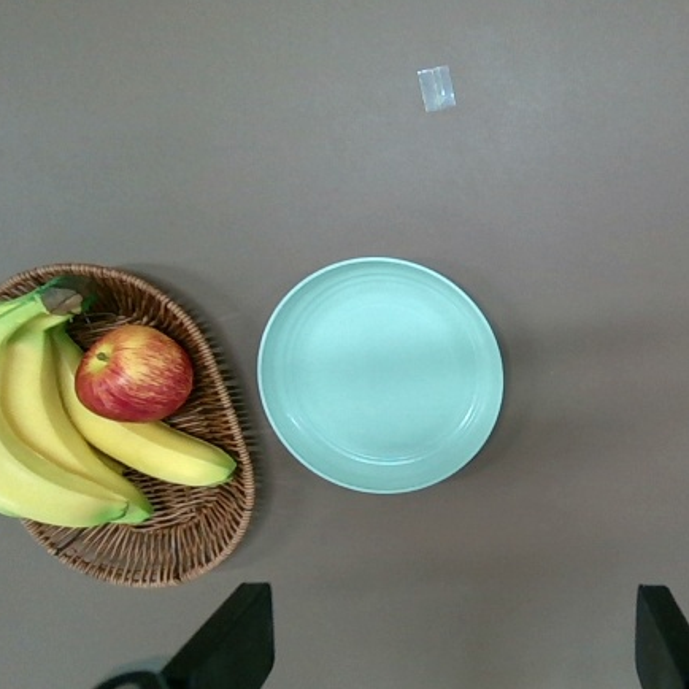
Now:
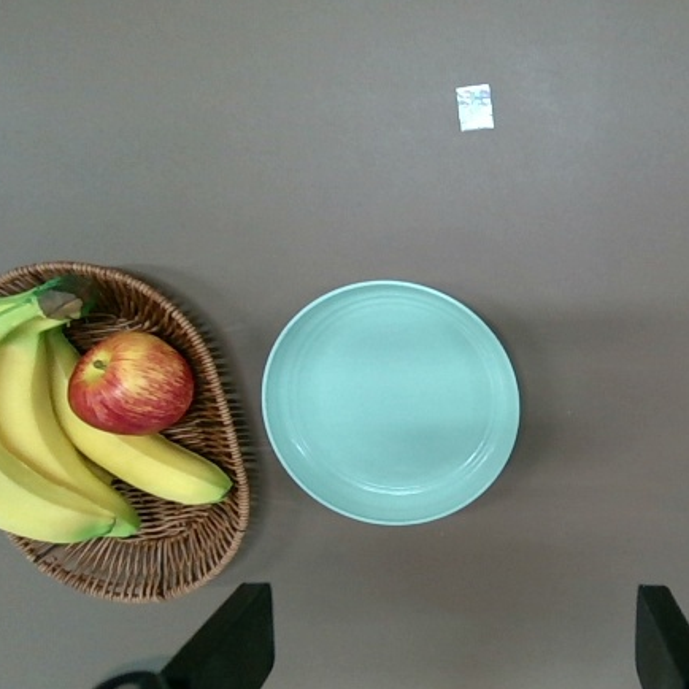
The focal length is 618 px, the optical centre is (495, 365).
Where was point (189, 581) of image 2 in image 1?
[203, 563]
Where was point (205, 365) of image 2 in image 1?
[202, 352]
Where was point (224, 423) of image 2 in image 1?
[224, 406]
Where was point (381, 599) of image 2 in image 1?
[387, 569]
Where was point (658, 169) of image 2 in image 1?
[615, 133]
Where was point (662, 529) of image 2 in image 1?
[651, 480]
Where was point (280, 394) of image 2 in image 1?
[275, 376]
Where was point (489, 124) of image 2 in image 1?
[452, 103]
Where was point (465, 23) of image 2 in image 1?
[422, 9]
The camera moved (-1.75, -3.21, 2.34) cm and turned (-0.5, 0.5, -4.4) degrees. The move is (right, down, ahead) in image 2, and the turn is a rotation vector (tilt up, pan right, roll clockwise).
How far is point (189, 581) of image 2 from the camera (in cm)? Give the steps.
Same point in image 1: (203, 563)
Lens distortion: small
Without the rotation = (203, 563) rotated by (0.5, -0.5, 4.4) degrees = (183, 535)
Parallax in y = 535 - 581 = -46 px
Pixels from centre = 535 - 365 = 170 px
Depth = (focal length × move down - pixels from centre × move ahead) / parallax = (618 × (-3.21) - 170 × 2.34) / (-46) = (-1983.78 - 397.8) / (-46) = -2381.58 / (-46) = 51.8 cm
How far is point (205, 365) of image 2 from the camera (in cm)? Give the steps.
Same point in image 1: (202, 352)
Lens distortion: small
Without the rotation = (202, 352) rotated by (0.5, -0.5, 4.4) degrees = (197, 324)
Parallax in y = 324 - 365 = -41 px
Pixels from centre = 324 - 365 = -41 px
Depth = (focal length × move down - pixels from centre × move ahead) / parallax = (618 × (-3.21) - (-41) × 2.34) / (-41) = (-1983.78 - (-95.94)) / (-41) = -1887.84 / (-41) = 46.0 cm
